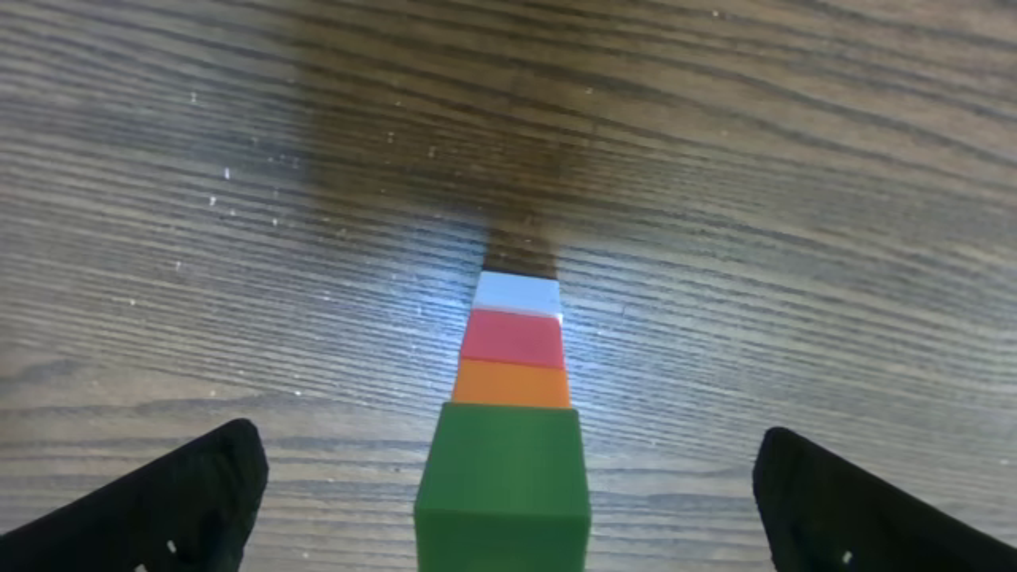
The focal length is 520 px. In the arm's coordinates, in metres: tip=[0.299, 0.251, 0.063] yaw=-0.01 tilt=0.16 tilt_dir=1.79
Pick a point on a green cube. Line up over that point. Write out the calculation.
Green cube: at (504, 477)
Where the gripper would land: (507, 451)
Error right in the picture ≈ 0.000 m
Error up in the picture ≈ 0.002 m
Picture right, in the arm's axes = (cos(yaw), sin(yaw)) = (cos(-0.01), sin(-0.01)) = (1.000, -0.010)
Picture up, in the arm's axes = (-sin(yaw), cos(yaw)) = (0.010, 1.000)
Move = error right · picture right + error up · picture up = 0.000 · (1.000, -0.010) + 0.002 · (0.010, 1.000) = (0.000, 0.002) m
Target = tip + move = (0.299, 0.251) + (0.000, 0.002) = (0.299, 0.253) m
Length of the move = √(0.000² + 0.002²) = 0.002 m
Lined up before moving (within 0.02 m)? 0.002 < 0.02, so yes
